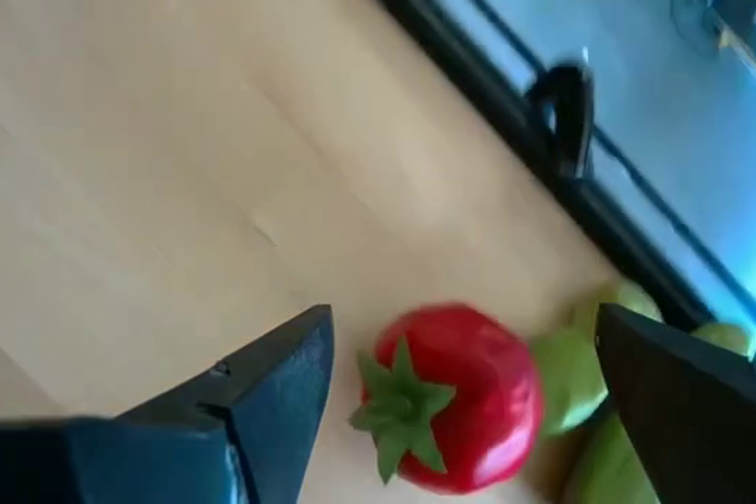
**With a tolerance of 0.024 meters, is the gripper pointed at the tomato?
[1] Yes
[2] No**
2

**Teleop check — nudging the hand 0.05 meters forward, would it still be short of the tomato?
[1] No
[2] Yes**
1

